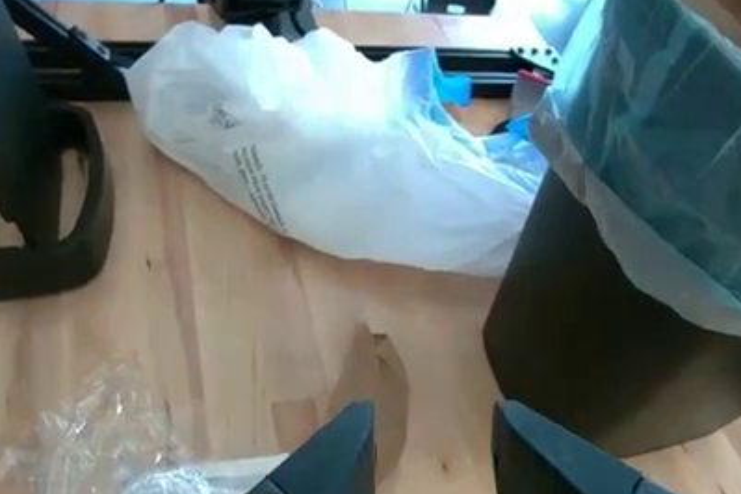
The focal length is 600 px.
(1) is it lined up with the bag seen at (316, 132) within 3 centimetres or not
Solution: no
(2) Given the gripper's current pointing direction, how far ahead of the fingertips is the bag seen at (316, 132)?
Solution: about 40.8 centimetres
